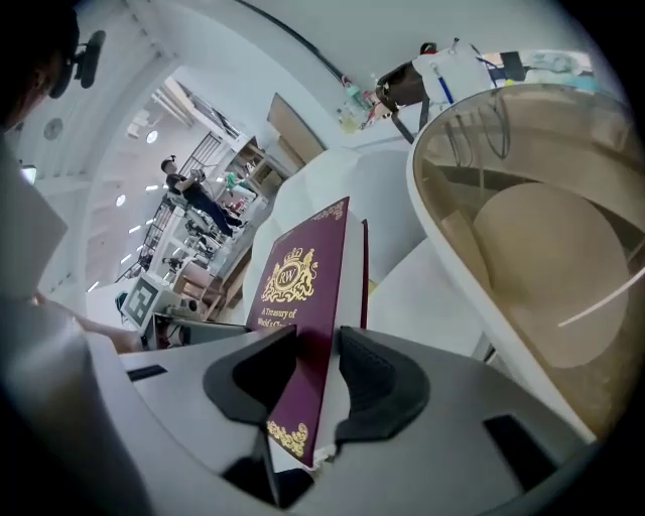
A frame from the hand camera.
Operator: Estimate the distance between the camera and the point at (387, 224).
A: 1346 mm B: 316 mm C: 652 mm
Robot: B
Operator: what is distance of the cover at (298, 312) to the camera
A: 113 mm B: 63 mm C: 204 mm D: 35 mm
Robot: A
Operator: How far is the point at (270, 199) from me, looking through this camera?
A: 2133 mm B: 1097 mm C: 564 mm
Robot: A
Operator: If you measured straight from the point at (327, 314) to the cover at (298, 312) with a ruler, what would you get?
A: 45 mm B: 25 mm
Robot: B
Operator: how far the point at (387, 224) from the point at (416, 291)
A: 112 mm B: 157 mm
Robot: B
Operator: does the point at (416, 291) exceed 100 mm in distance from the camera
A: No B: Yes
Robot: B
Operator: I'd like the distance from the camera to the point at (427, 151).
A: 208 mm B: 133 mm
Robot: A
